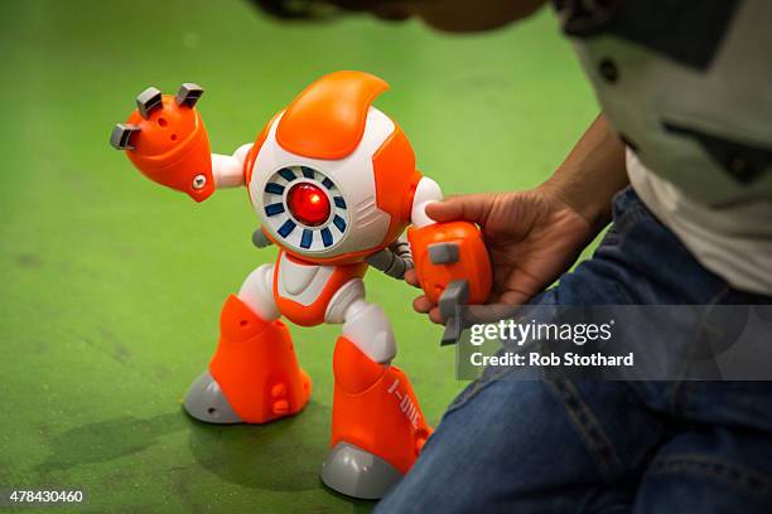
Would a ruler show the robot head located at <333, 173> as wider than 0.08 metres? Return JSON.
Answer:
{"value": true}
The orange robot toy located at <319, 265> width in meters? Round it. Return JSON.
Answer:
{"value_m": 0.2}
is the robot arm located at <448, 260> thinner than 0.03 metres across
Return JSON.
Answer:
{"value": false}
